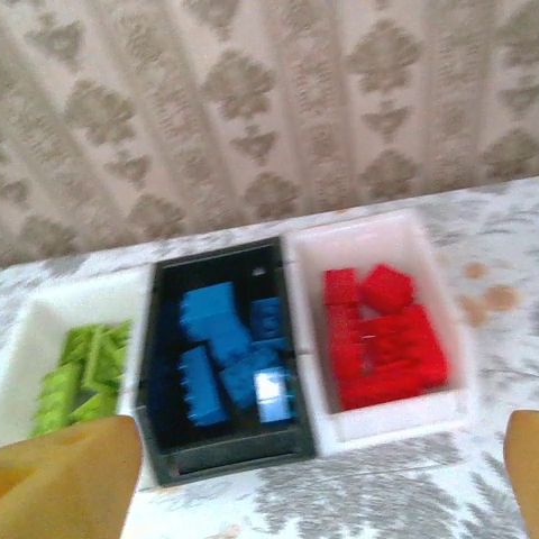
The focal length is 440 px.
Should you shift left or right to be lined up with the red bin seen at (399, 423)? Reply in plain English. -> right
For alignment with the containers seen at (225, 462), how much vertical motion in the tool frame does the gripper need? Reply in plain English. -> Approximately 7.4 inches down.
Work out how far left or right the containers seen at (225, 462) is from the claw. Reply in plain English. -> It's 2.6 inches left.
Where along the depth axis is the red bin seen at (399, 423), counting from the camera? Reply in plain English. -> The red bin seen at (399, 423) sits about 12.3 inches away.
If we only count the gripper's forward direction, how far is the containers seen at (225, 462) from the fingertips? Reply in plain English. -> Close to 6.2 inches.
